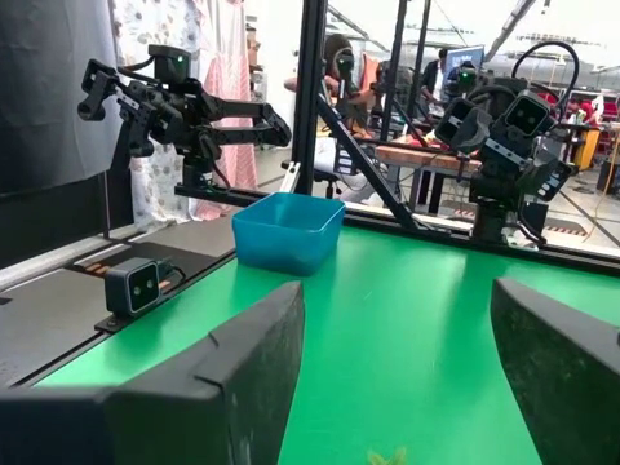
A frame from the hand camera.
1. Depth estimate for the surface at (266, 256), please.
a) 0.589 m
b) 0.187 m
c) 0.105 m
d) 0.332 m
a) 0.589 m
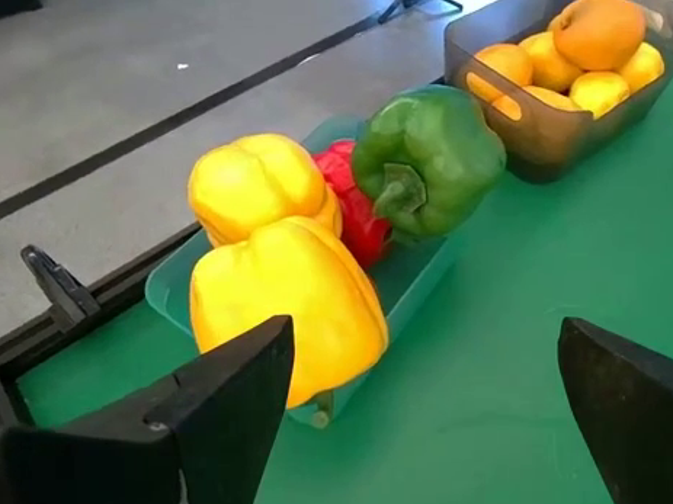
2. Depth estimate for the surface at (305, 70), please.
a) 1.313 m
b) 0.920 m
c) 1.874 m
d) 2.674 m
c) 1.874 m
